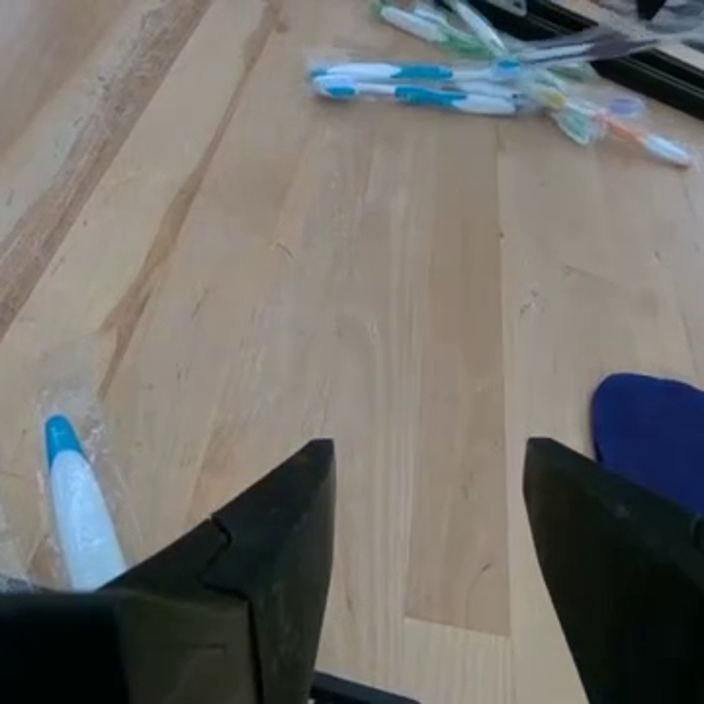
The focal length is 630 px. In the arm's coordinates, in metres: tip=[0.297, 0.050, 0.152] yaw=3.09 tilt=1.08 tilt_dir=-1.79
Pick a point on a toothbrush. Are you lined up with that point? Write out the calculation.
Toothbrush: pixel (83, 519)
Spot straight below the gripper: (267, 673)
Gap right in the picture ≈ -0.065 m
Gap up in the picture ≈ 0.019 m
Picture right, in the arm's axes = (cos(yaw), sin(yaw)) = (cos(3.09), sin(3.09)) = (-0.999, 0.052)
Picture up, in the arm's axes = (-sin(yaw), cos(yaw)) = (-0.052, -0.999)
Move = gap right × picture right + gap up × picture up = -0.065 × (-0.999, 0.052) + 0.019 × (-0.052, -0.999) = (0.064, -0.022) m
Target = tip + move = (0.297, 0.050) + (0.064, -0.022) = (0.361, 0.028) m
Distance to move = √(0.064² + (-0.022)²) = 0.068 m
Lined up (within 0.02 m)? 0.068 ≥ 0.02, so no
